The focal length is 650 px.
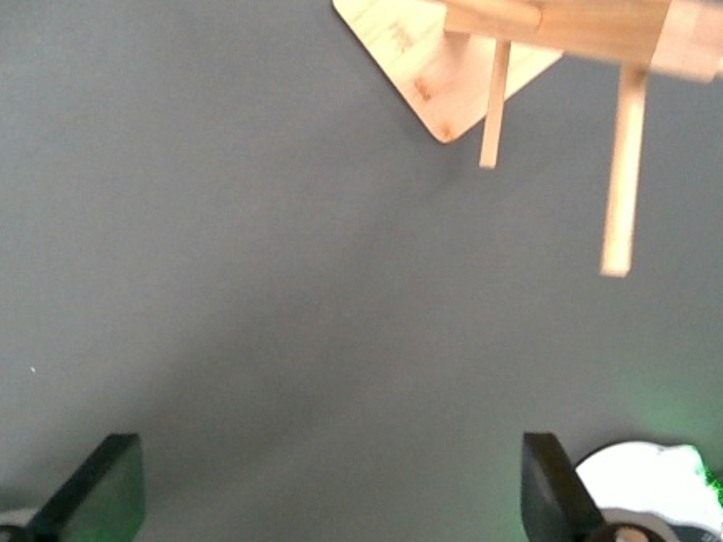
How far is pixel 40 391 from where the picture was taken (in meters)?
0.619

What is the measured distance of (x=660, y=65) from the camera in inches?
8.55

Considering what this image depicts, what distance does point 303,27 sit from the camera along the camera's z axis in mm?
518

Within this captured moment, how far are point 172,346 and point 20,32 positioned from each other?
0.300 metres

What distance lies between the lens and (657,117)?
0.579m

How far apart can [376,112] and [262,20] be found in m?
0.121

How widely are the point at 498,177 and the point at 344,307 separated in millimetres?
188

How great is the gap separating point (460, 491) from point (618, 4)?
583mm

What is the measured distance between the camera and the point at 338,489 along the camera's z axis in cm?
69.8

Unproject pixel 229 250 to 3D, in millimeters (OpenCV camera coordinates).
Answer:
(-119, -19, 585)

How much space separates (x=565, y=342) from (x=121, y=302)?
1.421ft

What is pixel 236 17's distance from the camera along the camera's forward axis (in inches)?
20.08

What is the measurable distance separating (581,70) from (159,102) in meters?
0.365

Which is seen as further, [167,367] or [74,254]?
[167,367]

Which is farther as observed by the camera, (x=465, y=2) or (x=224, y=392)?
(x=224, y=392)

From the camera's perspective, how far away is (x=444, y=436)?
2.251ft

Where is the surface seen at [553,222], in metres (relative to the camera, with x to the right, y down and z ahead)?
(0.181, -0.046, 0.608)

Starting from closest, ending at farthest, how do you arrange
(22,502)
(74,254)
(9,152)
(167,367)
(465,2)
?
(465,2), (9,152), (74,254), (167,367), (22,502)

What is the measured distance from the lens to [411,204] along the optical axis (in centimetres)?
58.6

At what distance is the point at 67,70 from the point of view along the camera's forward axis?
51.3 centimetres

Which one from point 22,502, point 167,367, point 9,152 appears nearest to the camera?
point 9,152

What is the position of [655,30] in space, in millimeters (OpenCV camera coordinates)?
(101, -83, 216)

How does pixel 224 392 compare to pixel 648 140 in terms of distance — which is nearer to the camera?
pixel 648 140
